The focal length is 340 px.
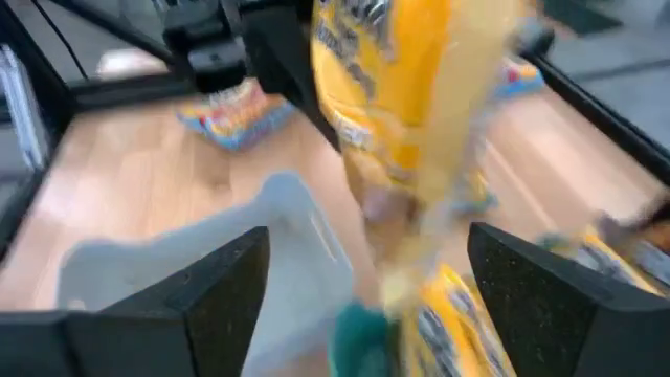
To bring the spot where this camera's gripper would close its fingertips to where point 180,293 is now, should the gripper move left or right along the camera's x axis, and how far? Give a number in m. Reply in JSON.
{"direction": "left", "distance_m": 0.041}

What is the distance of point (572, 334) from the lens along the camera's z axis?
0.214ft

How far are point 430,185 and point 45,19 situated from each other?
59.1cm

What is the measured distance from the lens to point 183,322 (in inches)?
2.33

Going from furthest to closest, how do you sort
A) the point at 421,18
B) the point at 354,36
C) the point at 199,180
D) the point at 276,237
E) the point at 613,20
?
the point at 613,20 → the point at 199,180 → the point at 276,237 → the point at 354,36 → the point at 421,18

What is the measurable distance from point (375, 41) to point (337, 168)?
0.32m

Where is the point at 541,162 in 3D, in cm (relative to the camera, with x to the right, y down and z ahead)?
(24.7, -3.1, 40.7)

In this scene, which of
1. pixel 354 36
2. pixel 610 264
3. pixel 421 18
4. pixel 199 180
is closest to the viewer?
pixel 421 18

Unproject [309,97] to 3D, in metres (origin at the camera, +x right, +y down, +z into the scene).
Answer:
(-0.014, -0.049, 0.182)

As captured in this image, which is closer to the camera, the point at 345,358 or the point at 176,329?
the point at 176,329

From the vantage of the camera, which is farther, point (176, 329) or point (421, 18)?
point (421, 18)

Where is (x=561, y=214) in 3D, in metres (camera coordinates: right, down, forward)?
(0.238, 0.027, 0.356)

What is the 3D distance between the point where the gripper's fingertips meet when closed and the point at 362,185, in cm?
2.3

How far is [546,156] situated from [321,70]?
38.0cm

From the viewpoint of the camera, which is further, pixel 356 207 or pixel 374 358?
pixel 356 207

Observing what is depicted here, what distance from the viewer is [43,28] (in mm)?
448

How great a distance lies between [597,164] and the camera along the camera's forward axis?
1.312ft

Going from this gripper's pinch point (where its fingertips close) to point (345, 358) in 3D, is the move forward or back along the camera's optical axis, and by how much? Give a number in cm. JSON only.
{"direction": "forward", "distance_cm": 10.7}

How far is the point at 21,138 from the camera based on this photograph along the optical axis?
1.428 feet

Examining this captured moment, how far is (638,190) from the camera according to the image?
37.4 cm

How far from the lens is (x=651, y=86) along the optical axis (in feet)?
5.96

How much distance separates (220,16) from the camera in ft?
0.58

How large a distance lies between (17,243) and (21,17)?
28.2 cm

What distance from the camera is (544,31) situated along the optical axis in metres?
0.56

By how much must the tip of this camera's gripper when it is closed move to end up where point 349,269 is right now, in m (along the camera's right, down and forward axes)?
(0.002, 0.058, 0.216)

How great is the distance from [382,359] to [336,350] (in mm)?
78

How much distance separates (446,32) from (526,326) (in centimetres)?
7.0
